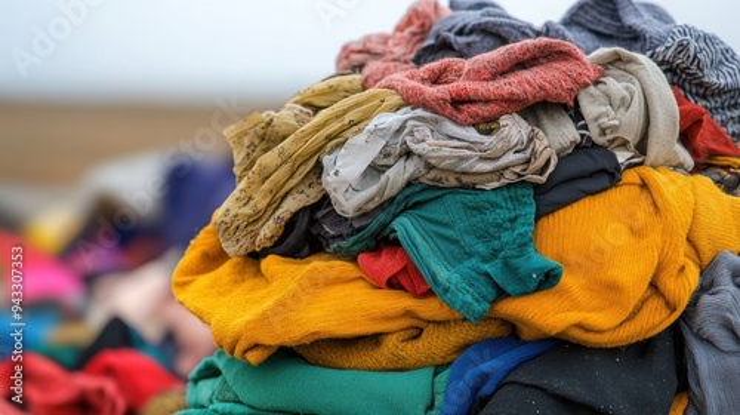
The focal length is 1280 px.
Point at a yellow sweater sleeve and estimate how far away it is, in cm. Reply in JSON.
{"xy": [317, 310], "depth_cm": 160.2}
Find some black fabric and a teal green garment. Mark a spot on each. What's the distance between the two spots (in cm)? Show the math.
Black fabric: pixel (576, 178), depth ~ 161.7 cm
Teal green garment: pixel (463, 242), depth ~ 156.5 cm
Offset in the image plane ~ 16.6 cm
Depth offset = 161.7 - 156.5 = 5.2 cm
Total distance = sqrt(offset in the image plane**2 + depth offset**2) = sqrt(16.6**2 + 5.2**2) = 17.4 cm
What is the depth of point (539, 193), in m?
1.61
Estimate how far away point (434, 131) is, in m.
1.62
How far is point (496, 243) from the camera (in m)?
1.55
